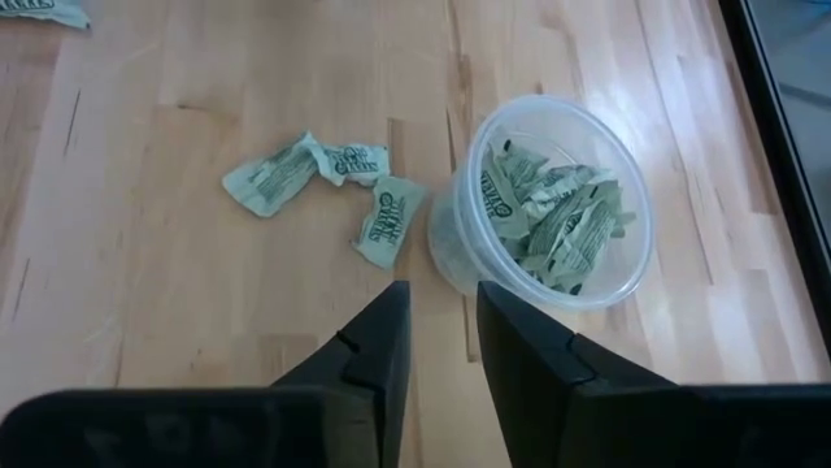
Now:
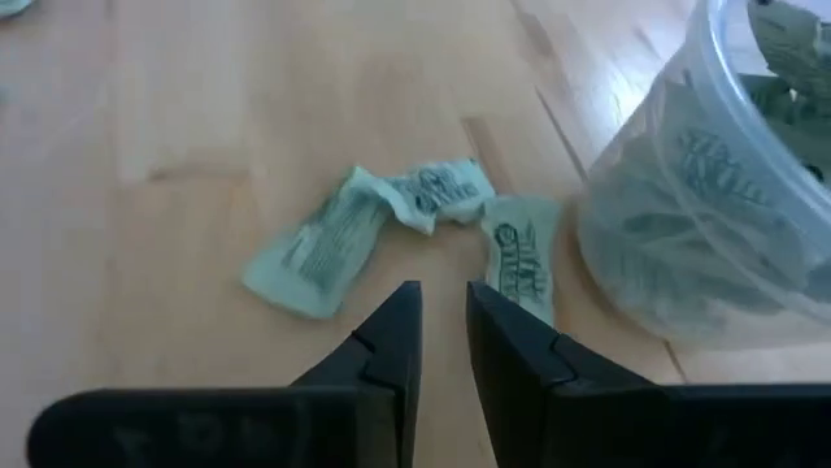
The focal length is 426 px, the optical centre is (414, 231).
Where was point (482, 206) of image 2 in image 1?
[377, 178]
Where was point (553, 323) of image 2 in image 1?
[396, 256]
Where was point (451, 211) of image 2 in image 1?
[356, 176]
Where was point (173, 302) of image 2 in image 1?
[179, 184]
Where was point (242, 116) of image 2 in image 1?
[243, 78]
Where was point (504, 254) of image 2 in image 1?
[381, 210]
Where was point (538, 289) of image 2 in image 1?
[394, 235]
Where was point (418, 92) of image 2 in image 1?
[365, 92]
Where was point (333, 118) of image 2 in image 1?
[302, 96]
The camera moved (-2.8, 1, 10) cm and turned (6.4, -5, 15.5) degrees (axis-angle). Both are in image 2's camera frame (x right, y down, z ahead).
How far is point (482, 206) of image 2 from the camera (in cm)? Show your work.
Match in image 1: (377, 178)
Lens distortion: small
With the camera's turn undone = (377, 178) rotated by (-6.4, 5, -15.5) degrees = (408, 232)
Disparity in x = 408 − 482 = -74 px
Pixels from centre = 408 − 414 = -6 px
Depth = (focal length × move right − pixels from centre × move ahead) ÷ disparity = (426 × (-2.8) − (-6) × 10) ÷ (-74) = (-1192.8 − (-60)) ÷ (-74) = -1132.8 ÷ (-74) = 15.3 cm
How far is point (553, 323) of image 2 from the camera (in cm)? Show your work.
Match in image 1: (396, 256)
Lens distortion: small
With the camera's turn undone = (396, 256) rotated by (-6.4, 5, -15.5) degrees = (447, 303)
Disparity in x = 447 − 553 = -106 px
Pixels from centre = 447 − 414 = 33 px
Depth = (focal length × move right − pixels from centre × move ahead) ÷ disparity = (426 × (-2.8) − 33 × 10) ÷ (-106) = (-1192.8 − 330) ÷ (-106) = -1522.8 ÷ (-106) = 14.4 cm
